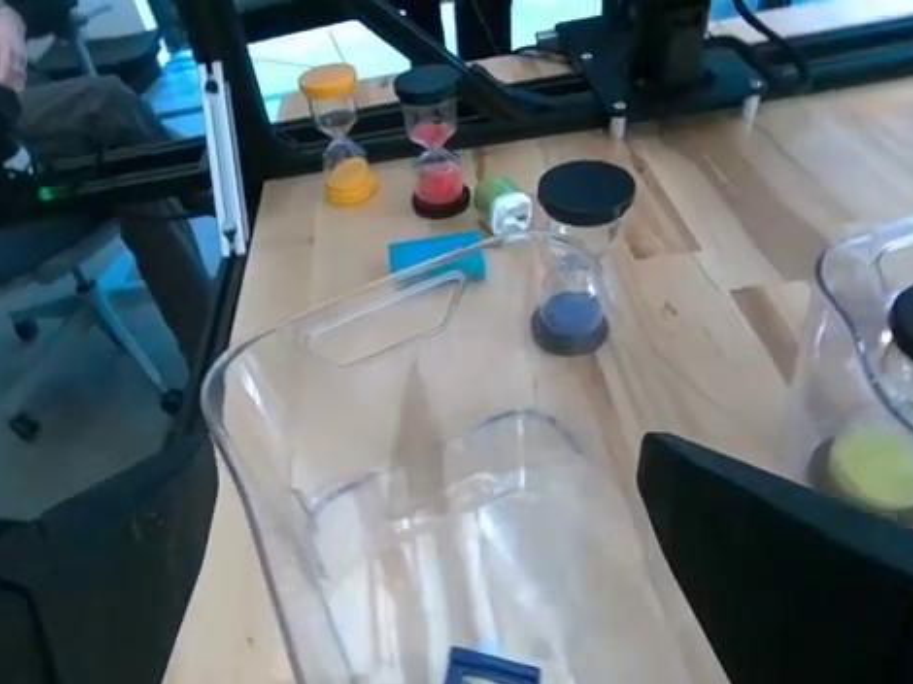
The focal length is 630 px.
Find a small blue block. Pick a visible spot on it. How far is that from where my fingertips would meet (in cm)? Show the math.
Where the fingertips would meet: at (442, 458), depth ≈ 10.9 cm
Small blue block: at (478, 673), depth ≈ 23.4 cm
Ahead = object depth - fingertip depth = 23.4 - 10.9 = 12.5 cm
Right of the fingertips ≈ 2.6 cm
Down from the fingertips ≈ 10.2 cm
Straight-line distance = sqrt(ahead^2 + right^2 + down^2) = sqrt(12.5^2 + 2.6^2 + 10.2^2) = 16.3 cm
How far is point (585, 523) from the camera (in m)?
0.288
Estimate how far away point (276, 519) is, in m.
0.315
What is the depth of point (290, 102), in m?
0.597
